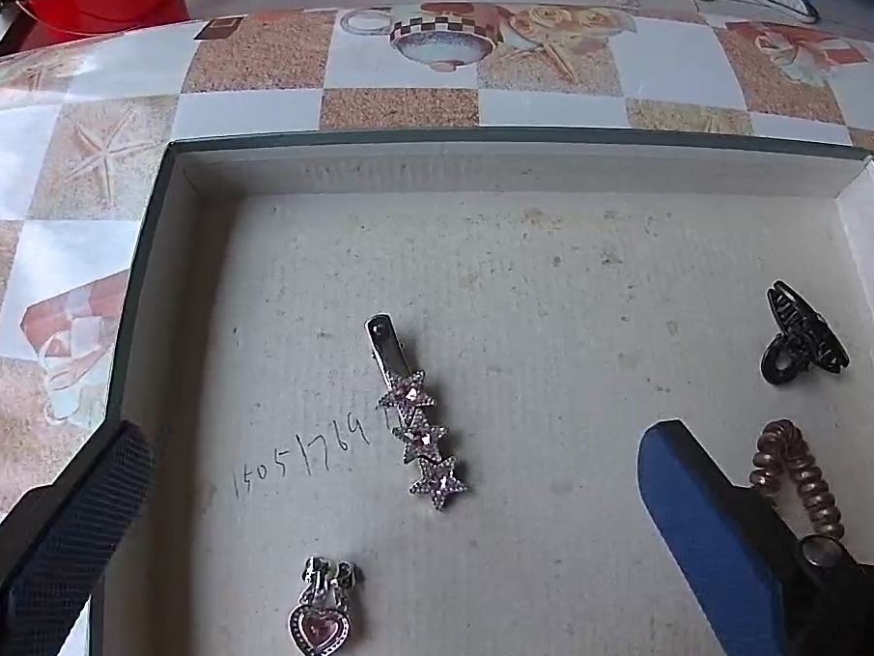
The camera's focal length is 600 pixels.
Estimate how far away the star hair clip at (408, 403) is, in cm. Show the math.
Physical span ≈ 6.5 cm
Endpoints: (377, 315), (445, 507)
Apparent span = √((445 - 377)² + (507 - 315)²) = 204 px
Distance = focal length × physical span / apparent span = 600 × 6.5 / 204 = 19.1 cm
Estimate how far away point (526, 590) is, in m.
0.155
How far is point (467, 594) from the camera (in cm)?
15.6
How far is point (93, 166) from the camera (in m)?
0.240
